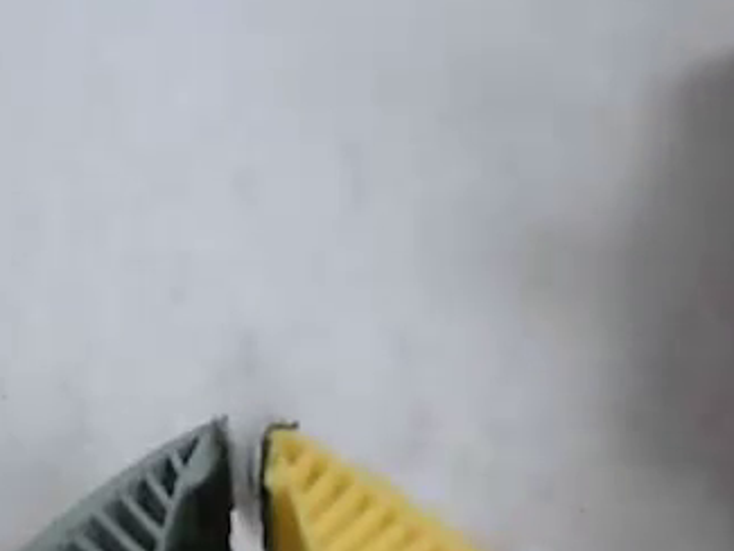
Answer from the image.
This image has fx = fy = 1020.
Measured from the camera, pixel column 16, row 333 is 26.5 cm away.
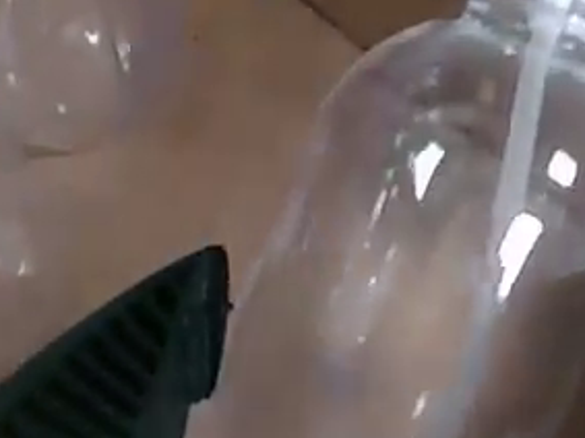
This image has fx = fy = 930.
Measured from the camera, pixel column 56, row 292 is 16.8 cm away.
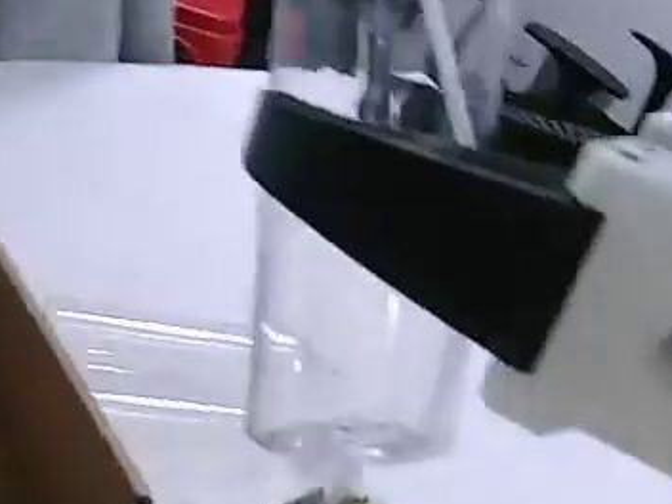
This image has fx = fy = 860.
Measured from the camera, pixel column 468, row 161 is 12.6 cm away.
